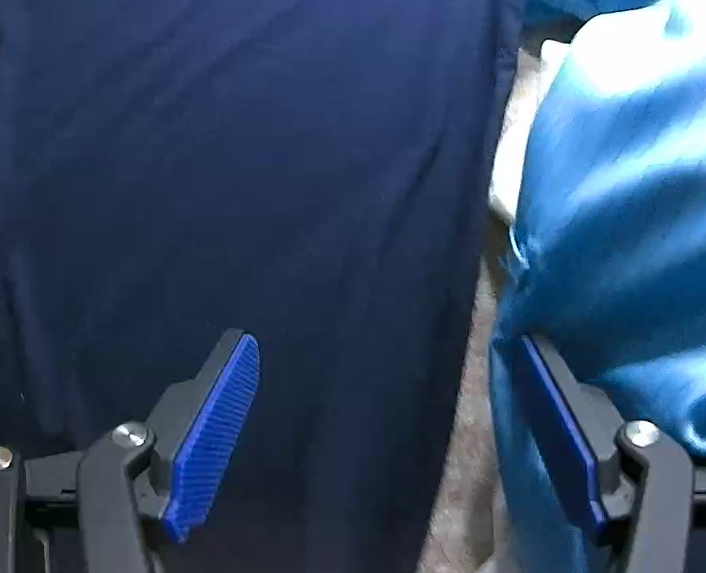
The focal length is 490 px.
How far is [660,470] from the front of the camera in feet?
0.205

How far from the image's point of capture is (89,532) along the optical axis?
0.058 m

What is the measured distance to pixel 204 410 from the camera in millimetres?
90

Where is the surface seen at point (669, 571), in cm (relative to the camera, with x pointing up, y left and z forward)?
(-4.0, -4.0, 4.7)

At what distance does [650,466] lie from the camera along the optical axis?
0.064m

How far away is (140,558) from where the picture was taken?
5.3 centimetres

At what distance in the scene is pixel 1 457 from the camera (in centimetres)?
6.8

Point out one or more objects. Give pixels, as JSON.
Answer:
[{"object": "navy garment", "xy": [222, 60]}]

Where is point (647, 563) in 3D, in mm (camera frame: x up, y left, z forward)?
(-39, -37, 49)

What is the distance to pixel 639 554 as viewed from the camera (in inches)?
2.01

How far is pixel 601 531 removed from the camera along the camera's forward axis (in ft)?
0.202
